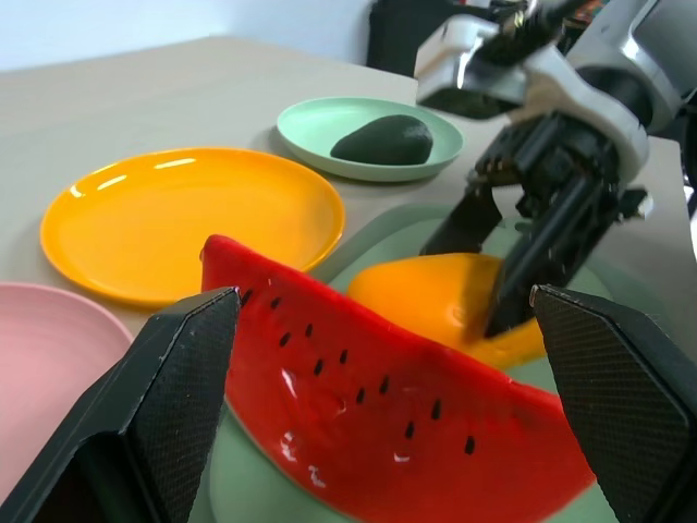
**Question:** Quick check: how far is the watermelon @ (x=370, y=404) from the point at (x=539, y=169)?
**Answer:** 0.127 meters

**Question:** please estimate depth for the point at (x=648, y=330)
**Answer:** 0.071 meters

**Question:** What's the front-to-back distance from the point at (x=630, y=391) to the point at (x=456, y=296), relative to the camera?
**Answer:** 0.117 meters

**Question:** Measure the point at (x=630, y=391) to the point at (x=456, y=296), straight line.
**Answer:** 0.118 meters

